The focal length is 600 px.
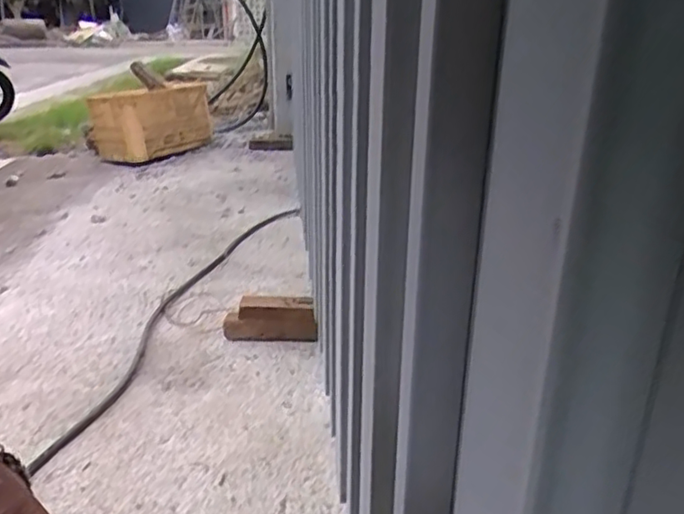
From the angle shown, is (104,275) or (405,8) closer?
(405,8)

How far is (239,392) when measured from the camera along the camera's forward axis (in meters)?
1.066

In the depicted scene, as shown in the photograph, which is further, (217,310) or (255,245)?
(255,245)

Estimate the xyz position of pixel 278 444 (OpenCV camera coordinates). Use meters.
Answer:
(-0.101, 0.297, 0.950)

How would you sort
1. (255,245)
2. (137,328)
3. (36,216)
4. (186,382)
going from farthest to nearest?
(36,216) → (255,245) → (137,328) → (186,382)

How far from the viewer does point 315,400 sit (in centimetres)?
103.7

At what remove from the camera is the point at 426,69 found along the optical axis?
237 mm

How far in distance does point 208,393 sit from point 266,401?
0.353ft

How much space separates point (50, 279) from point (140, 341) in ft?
1.579

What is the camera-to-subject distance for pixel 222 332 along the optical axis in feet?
4.146

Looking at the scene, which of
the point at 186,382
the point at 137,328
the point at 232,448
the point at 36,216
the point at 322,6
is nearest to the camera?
the point at 232,448

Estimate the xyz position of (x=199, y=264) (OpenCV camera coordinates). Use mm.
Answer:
(-388, 22, 1627)

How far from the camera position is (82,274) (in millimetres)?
1617

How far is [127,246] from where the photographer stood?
70.93 inches

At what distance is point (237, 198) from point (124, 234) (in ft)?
1.571

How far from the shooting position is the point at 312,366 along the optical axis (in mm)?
1155

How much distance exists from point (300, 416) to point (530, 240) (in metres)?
0.909

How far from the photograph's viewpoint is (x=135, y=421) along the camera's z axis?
1.004m

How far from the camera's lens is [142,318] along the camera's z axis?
1352mm

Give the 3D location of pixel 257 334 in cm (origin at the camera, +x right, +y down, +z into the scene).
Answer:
(-17.5, 15.8, 122.7)

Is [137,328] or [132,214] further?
[132,214]

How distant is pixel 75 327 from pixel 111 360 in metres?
0.223

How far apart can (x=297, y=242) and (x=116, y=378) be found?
2.433 ft
